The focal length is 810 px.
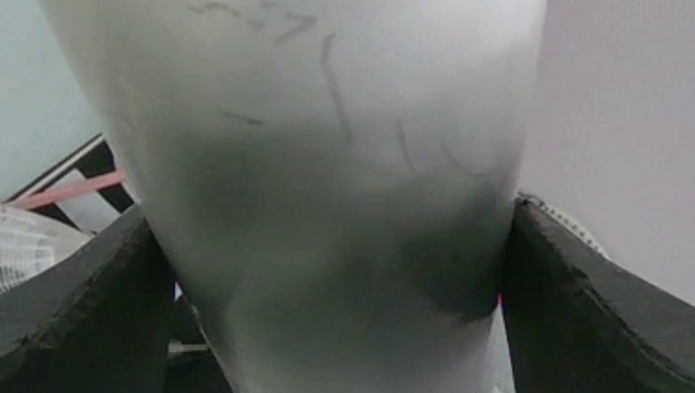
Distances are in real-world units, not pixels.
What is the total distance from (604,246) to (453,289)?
2.289ft

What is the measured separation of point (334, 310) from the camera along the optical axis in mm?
111

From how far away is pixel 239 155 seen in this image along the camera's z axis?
3.42 inches

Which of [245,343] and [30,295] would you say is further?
[245,343]

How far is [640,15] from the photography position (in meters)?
0.652

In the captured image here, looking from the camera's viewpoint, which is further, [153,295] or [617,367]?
[153,295]

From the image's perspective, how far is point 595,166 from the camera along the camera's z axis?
736 mm

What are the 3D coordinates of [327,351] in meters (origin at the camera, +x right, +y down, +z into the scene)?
(-0.003, 0.022, 0.120)

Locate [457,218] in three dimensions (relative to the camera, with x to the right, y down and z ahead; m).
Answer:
(0.014, 0.003, 0.105)

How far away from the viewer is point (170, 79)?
7.9 cm

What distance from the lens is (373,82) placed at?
0.080 metres

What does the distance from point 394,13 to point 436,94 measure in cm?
1.3

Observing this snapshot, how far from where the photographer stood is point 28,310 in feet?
0.311

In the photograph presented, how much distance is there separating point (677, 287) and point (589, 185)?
0.421 feet

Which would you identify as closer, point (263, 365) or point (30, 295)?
point (30, 295)

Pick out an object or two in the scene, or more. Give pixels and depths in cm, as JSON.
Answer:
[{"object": "white cylindrical shuttle tube", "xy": [291, 6], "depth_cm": 7.1}]

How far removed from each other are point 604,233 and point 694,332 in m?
0.713

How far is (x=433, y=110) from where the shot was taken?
87 mm
